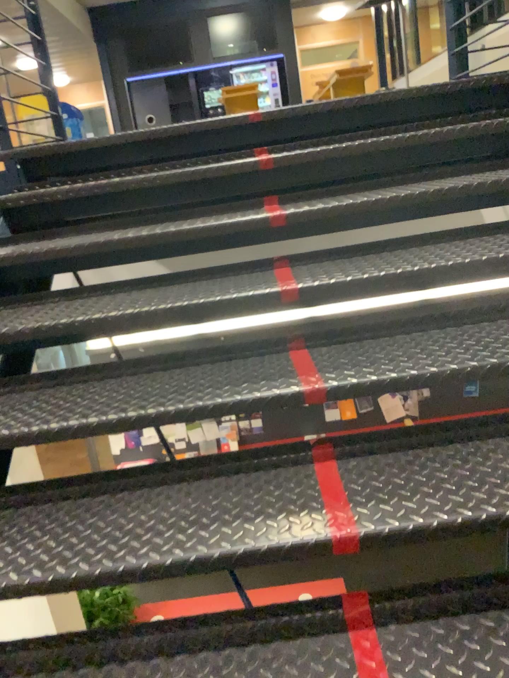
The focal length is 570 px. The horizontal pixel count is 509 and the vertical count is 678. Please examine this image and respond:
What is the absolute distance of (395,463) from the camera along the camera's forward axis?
121 cm

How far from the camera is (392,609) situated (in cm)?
104

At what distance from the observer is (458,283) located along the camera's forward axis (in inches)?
60.5

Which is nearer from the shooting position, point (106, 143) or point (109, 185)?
point (109, 185)

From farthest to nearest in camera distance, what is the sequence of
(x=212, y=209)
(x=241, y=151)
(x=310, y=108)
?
(x=310, y=108)
(x=241, y=151)
(x=212, y=209)

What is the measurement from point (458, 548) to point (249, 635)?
419 mm

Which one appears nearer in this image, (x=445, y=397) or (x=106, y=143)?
(x=445, y=397)

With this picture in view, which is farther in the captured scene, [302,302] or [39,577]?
[302,302]

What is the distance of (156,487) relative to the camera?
4.14 feet

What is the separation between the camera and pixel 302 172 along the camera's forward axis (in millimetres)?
2061

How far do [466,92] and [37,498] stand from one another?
2.06 meters

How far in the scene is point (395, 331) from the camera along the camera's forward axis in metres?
1.50

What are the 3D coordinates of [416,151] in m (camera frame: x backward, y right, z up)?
(-2.09, 0.60, 0.67)

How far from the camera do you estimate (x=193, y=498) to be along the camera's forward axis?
1.20 m

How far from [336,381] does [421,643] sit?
532mm

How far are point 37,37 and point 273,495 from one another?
3.08 m

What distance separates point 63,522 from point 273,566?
452 mm

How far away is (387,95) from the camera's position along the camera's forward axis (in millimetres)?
2244

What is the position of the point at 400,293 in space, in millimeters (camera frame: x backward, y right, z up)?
(-1533, 398, 102)

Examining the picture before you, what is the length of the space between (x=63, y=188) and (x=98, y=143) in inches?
14.0

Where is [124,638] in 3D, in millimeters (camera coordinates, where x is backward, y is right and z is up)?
(-1062, -241, -575)

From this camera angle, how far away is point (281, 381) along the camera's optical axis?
1.32m

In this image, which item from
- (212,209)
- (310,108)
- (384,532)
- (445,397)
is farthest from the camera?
(310,108)
